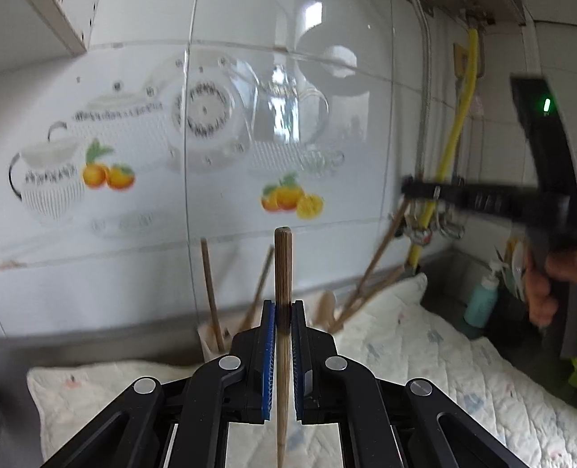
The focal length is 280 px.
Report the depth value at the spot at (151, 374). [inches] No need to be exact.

approximately 12in

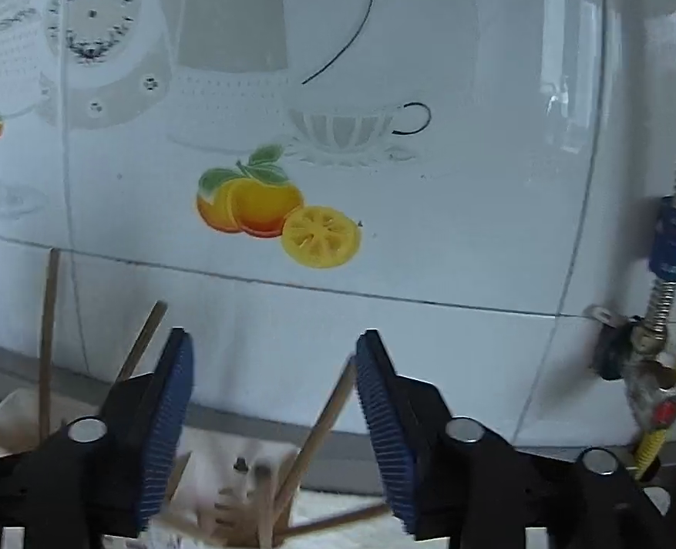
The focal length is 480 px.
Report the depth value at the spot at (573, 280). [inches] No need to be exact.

approximately 11in

